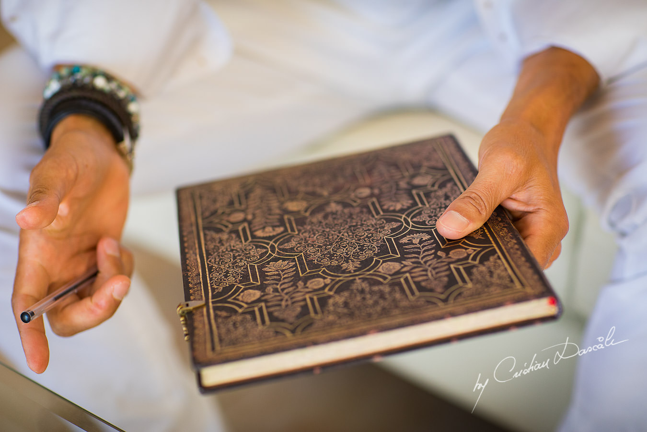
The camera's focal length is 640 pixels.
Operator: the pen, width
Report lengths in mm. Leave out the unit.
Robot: 6
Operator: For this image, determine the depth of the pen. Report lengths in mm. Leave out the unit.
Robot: 369
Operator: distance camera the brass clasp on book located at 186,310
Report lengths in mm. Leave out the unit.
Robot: 320
